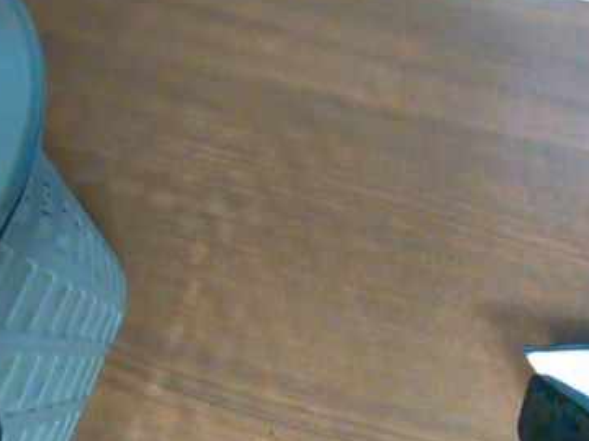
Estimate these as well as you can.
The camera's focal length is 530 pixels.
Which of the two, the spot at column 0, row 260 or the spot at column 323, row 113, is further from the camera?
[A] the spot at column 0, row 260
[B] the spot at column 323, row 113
[B]
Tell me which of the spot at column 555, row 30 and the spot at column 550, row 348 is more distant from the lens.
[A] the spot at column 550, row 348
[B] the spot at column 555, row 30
[B]
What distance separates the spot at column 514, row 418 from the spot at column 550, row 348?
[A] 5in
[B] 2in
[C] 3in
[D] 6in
[B]
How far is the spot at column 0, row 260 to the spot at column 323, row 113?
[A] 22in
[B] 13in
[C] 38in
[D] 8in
[B]
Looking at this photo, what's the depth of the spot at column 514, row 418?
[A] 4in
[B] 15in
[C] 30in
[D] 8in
[B]
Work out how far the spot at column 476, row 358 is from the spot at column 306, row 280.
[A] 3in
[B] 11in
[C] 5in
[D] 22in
[C]
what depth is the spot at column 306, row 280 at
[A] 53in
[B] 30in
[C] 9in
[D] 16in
[D]
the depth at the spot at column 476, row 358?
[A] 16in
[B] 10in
[A]
